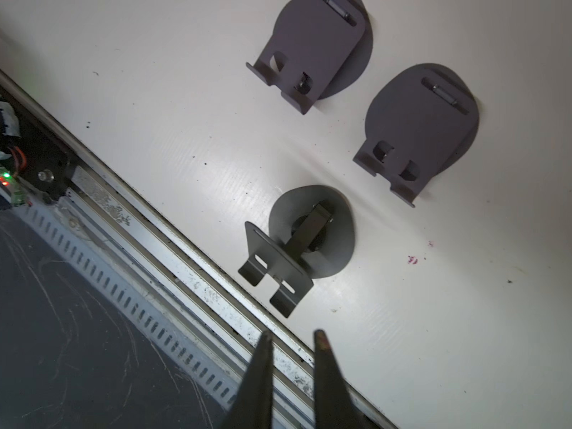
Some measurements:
<question>Which lies at a shorter distance from the camera: the point at (517, 38) or the point at (172, 32)? Reply in plain English.</question>
<answer>In this photo, of the point at (517, 38) and the point at (172, 32), the one closer to the camera is the point at (517, 38).</answer>
<question>Which lies at a shorter distance from the camera: the point at (565, 307) or the point at (116, 74)? Reply in plain English.</question>
<answer>In this photo, of the point at (565, 307) and the point at (116, 74), the one closer to the camera is the point at (565, 307).</answer>
<question>Which lies at a shorter distance from the camera: the point at (93, 266) or the point at (368, 15)? Reply in plain English.</question>
<answer>In this photo, of the point at (93, 266) and the point at (368, 15), the one closer to the camera is the point at (368, 15).</answer>
<question>How far off is the point at (499, 375) from whoever took this picture? No need to be exact. Reply in plain English.</question>
<answer>The scene depth at the point at (499, 375) is 22cm.</answer>
<question>Work out how far the point at (517, 38) is from the point at (93, 266). No need to be exact. Reply in plain English.</question>
<answer>A string stretched from the point at (517, 38) to the point at (93, 266) would measure 47cm.</answer>
